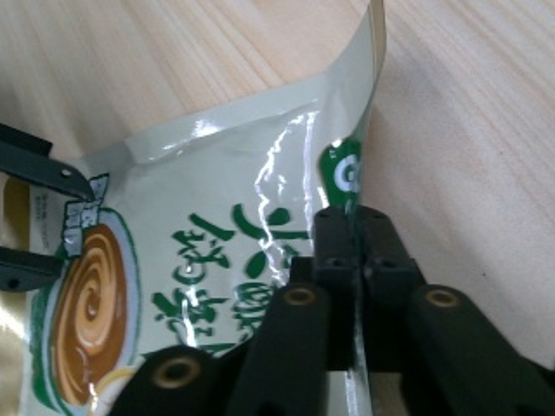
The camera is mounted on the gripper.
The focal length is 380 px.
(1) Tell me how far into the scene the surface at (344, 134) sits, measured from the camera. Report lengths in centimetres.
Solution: 10.9 cm
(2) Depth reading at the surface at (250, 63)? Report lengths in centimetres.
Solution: 15.1 cm
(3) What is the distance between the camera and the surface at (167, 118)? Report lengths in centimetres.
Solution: 15.9 cm
